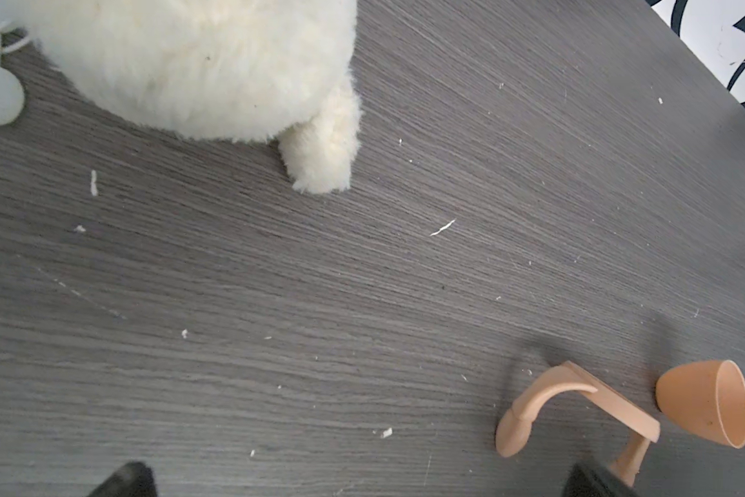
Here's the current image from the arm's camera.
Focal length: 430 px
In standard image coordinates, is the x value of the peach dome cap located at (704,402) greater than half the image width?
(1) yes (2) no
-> (1) yes
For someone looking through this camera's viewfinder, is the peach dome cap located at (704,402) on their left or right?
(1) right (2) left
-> (1) right
